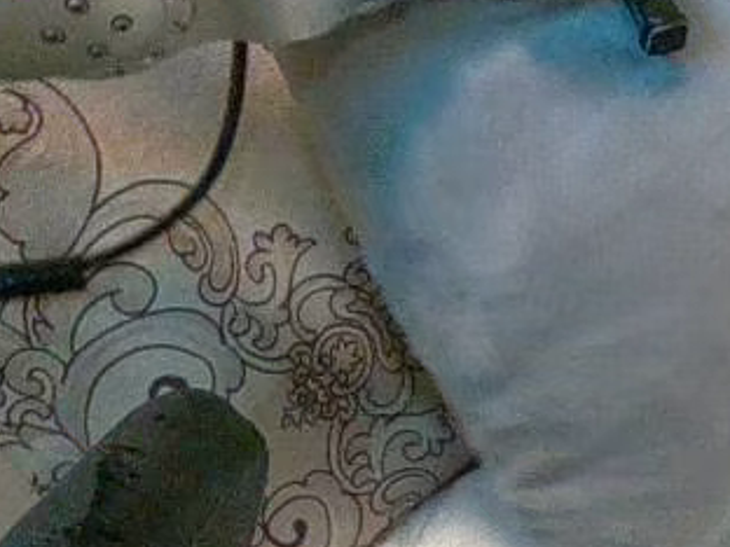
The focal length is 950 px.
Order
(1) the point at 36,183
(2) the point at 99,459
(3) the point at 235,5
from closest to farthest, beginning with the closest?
1. (2) the point at 99,459
2. (3) the point at 235,5
3. (1) the point at 36,183

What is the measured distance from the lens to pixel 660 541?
0.30 meters

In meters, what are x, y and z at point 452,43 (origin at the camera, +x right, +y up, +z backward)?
(0.026, 0.066, -0.282)

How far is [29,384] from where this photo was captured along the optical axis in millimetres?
399

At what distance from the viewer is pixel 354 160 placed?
307 mm

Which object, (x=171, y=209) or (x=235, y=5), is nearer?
(x=235, y=5)

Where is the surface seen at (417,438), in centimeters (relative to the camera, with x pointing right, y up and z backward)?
(2.4, -7.7, -43.9)

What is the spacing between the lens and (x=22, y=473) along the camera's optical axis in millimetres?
409

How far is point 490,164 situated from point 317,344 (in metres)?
0.16

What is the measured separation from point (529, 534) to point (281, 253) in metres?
0.16

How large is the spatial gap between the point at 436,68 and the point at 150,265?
0.529 feet

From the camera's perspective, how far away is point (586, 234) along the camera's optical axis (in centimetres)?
27.3

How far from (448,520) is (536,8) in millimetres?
244

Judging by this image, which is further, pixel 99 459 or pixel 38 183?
pixel 38 183

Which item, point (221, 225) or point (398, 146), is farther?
point (221, 225)

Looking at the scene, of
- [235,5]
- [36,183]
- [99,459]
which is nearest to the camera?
[99,459]

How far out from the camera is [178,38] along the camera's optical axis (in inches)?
10.18

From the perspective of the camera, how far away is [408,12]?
288mm

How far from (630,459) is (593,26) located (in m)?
0.13

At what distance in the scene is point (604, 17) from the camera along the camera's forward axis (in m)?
0.27

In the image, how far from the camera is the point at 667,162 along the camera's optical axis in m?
0.27

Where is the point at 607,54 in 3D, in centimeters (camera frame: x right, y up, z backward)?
(7.0, 6.3, -27.2)

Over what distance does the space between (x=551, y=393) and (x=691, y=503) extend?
0.211 ft
